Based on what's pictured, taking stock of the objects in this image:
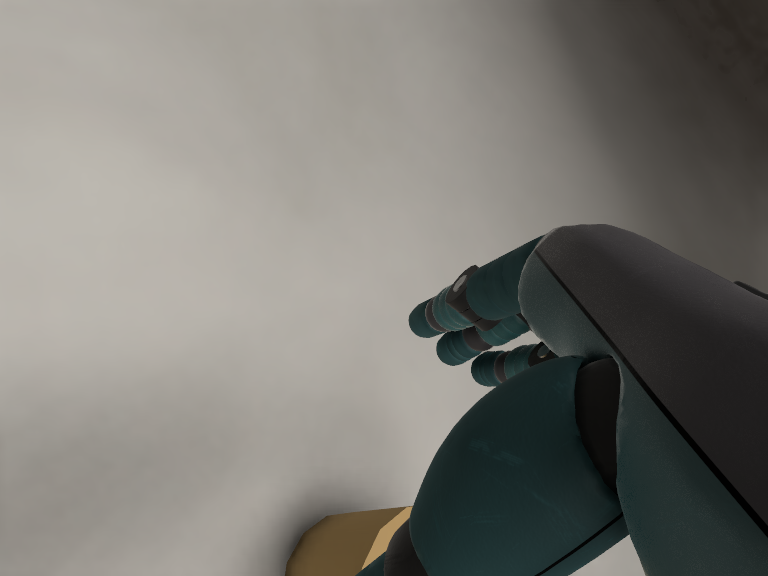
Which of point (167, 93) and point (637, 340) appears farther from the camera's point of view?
point (167, 93)

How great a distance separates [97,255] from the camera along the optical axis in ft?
1.136

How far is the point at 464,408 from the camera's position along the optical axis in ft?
1.503

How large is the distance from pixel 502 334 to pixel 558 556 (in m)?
0.112

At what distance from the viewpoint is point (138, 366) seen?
0.333 m

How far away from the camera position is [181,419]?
33.4 cm

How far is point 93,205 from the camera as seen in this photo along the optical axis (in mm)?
357

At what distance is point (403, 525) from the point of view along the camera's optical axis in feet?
0.335

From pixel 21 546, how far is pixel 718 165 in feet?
3.907

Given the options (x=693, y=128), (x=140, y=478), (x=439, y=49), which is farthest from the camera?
(x=693, y=128)

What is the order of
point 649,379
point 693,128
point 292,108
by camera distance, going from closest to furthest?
point 649,379 < point 292,108 < point 693,128

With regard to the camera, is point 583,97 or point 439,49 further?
point 583,97

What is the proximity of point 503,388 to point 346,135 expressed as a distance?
460mm

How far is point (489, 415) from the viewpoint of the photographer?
3.37 inches

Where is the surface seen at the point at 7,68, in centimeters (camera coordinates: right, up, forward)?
(-26.2, 15.3, 36.3)

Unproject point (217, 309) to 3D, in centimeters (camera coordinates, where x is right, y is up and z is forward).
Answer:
(-12.0, -1.5, 37.5)

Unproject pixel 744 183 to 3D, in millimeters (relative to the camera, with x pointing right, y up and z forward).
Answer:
(734, 213, 1061)

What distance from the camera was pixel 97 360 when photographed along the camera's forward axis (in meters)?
0.322

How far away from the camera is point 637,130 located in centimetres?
88.4

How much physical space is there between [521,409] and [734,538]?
33mm

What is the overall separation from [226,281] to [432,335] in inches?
9.17

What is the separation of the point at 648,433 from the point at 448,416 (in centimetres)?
39.3

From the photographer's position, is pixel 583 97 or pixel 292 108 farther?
pixel 583 97
